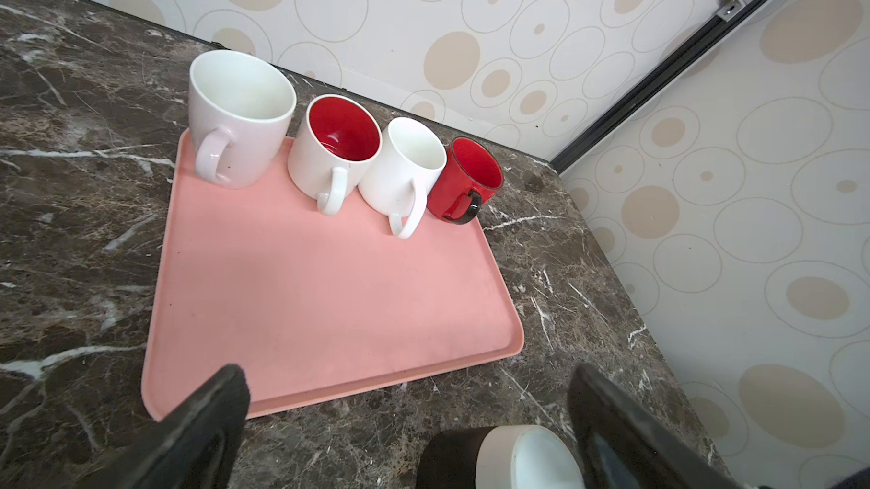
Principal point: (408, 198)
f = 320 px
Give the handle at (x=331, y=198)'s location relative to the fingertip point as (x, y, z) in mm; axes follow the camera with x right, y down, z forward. (-72, -54, 219)
